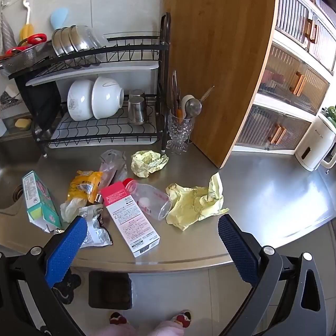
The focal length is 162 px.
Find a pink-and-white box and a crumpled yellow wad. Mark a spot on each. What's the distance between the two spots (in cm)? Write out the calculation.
Pink-and-white box: pixel (132, 218), depth ≈ 30.1 cm
Crumpled yellow wad: pixel (149, 161), depth ≈ 41.3 cm
Offset across the image ≈ 11.9 cm
Depth offset = 41.3 - 30.1 = 11.2 cm
Total distance = √(offset across the image² + depth offset²) = √(11.9² + 11.2²) = 16.3 cm
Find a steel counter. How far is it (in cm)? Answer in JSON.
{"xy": [270, 189], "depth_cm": 41.5}
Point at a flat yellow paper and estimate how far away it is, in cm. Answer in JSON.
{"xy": [194, 204], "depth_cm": 34.3}
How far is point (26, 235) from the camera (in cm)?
30.6
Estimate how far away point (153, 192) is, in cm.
34.6
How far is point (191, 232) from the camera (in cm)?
34.1
